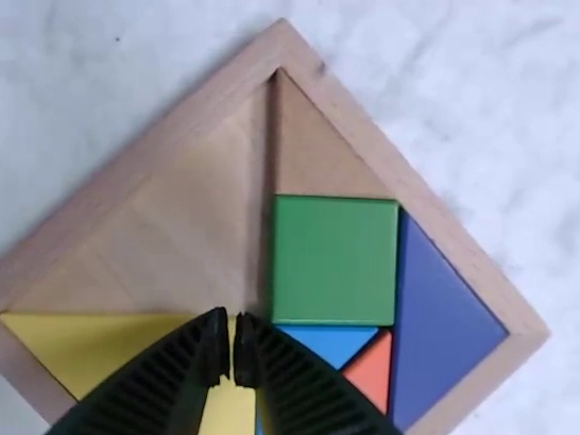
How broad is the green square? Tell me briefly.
Just about 4 cm.
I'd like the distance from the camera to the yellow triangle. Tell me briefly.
Somewhere near 13 cm.
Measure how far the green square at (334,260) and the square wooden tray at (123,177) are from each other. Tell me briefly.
roughly 6 cm
